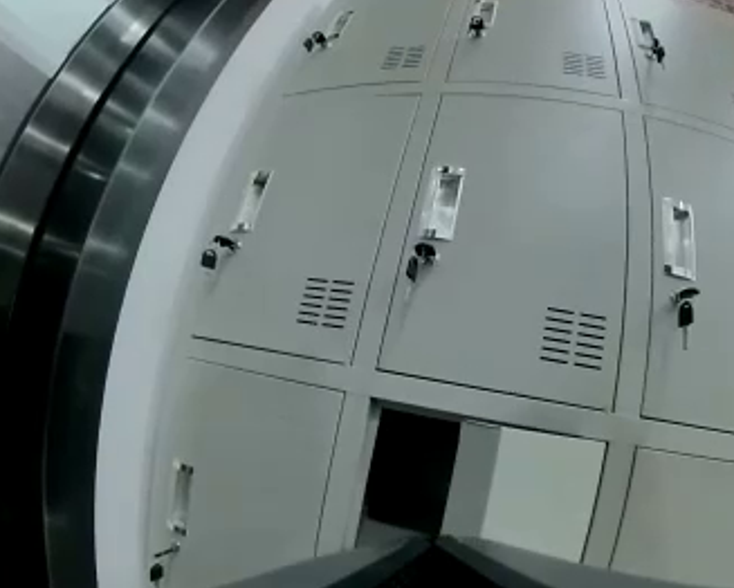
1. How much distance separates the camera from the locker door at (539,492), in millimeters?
264 mm
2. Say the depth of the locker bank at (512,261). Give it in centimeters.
36.1 cm
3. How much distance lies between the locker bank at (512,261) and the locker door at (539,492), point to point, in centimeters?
25.2 cm
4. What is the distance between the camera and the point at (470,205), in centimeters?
40.4 cm
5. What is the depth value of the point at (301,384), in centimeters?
39.4 cm
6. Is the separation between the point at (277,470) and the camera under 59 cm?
yes
